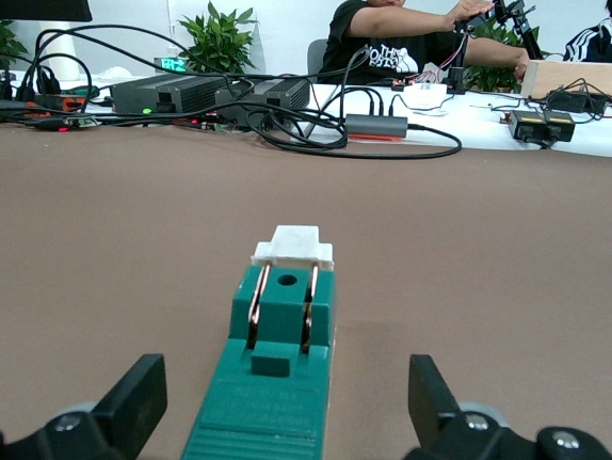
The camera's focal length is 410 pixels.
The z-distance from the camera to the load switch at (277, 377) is 155 millimeters.
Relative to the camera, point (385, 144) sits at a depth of 574 millimeters.
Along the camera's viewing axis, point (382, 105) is 639 millimeters out.
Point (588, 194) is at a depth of 415 millimeters.
